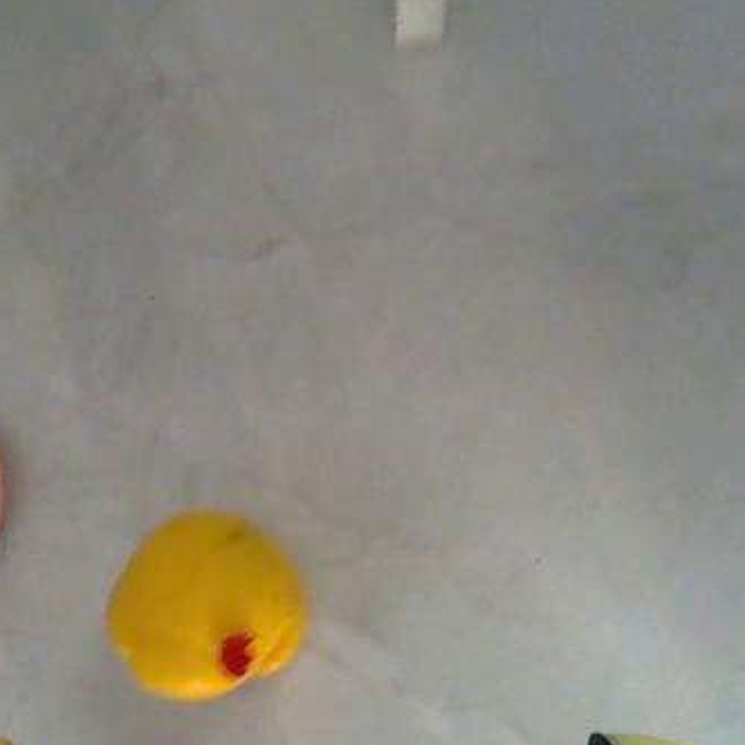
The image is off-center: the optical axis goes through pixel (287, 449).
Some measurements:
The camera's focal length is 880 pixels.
Question: In the camera's frame, with x right, y down, z forward, what is the (x, y, z) position of the yellow duck in mm?
Answer: (-16, 30, 172)

